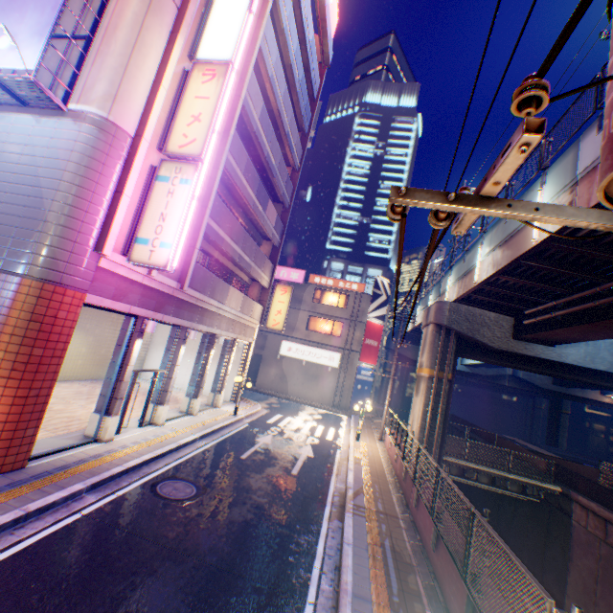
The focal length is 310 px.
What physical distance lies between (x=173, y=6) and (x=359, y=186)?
59345 millimetres

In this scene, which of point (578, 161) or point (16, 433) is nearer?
point (16, 433)

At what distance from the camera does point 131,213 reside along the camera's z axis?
361 inches

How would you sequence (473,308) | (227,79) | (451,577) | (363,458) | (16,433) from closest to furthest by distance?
(451,577), (16,433), (227,79), (363,458), (473,308)

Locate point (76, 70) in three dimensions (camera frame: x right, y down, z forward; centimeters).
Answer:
(-610, -625, 812)

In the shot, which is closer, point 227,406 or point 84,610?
point 84,610

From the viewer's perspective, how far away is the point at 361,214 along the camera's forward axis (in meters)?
63.0

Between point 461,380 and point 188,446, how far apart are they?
82584mm

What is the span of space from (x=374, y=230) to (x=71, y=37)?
5814cm

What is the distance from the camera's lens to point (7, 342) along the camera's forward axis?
707cm

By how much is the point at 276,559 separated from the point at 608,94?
28.5 ft

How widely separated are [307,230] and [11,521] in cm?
6189

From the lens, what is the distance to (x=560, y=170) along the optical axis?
9242mm

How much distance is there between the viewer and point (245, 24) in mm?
10070

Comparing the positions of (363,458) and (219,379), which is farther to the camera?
(219,379)

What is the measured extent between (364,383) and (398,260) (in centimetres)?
2999

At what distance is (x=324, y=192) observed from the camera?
214 feet

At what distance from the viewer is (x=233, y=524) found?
7.55m

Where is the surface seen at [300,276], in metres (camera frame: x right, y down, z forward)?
(-0.66, -3.22, 32.69)

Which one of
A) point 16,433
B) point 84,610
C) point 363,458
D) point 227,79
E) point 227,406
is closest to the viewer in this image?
point 84,610

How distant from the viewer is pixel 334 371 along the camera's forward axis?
1200 inches

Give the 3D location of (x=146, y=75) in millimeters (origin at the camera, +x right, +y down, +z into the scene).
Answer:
(-4576, -6598, 8742)

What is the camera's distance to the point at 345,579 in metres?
6.20
